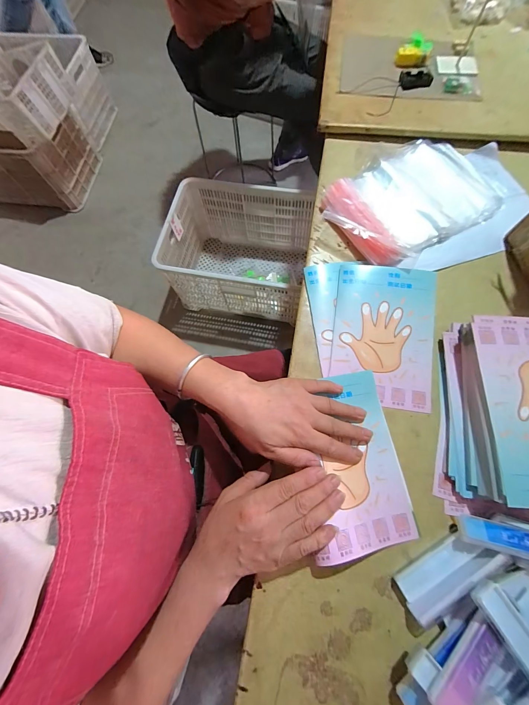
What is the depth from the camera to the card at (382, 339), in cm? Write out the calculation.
Edge pixels: (383, 266), (384, 408)
Physical span across the view ≈ 20.7 cm
Span in the image = √((384 - 383)² + (408 - 266)²) = 142 px
Focal length ≈ 280 px
Depth = focal length × physical span / span in the image = 280 × 20.7 / 142 = 40.8 cm
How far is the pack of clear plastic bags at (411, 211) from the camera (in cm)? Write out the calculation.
Edge pixels: (344, 236), (474, 167)
Physical span across the view ≈ 24.3 cm
Span in the image = √((474 - 344)² + (236 - 167)²) = 147 px
Depth = focal length × physical span / span in the image = 280 × 24.3 / 147 = 46.3 cm
